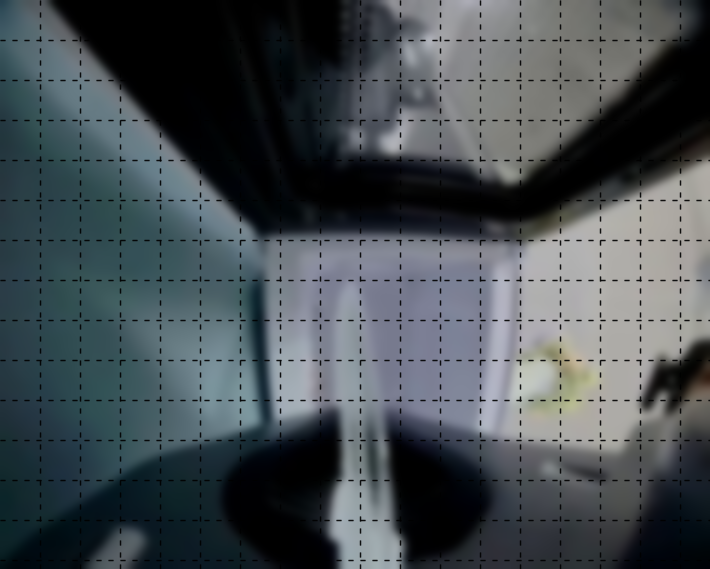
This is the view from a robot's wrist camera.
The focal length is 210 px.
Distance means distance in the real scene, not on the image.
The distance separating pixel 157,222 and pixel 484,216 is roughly 176 millimeters.
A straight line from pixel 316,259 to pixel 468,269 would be 165 millimeters long.
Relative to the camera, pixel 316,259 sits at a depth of 171 millimeters.
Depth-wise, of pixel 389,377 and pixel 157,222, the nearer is pixel 157,222.
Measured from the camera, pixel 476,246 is 178 millimeters away.
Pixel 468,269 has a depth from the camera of 220 millimeters.
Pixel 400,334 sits 427 millimeters from the camera.
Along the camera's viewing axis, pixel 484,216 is 128 millimeters out.
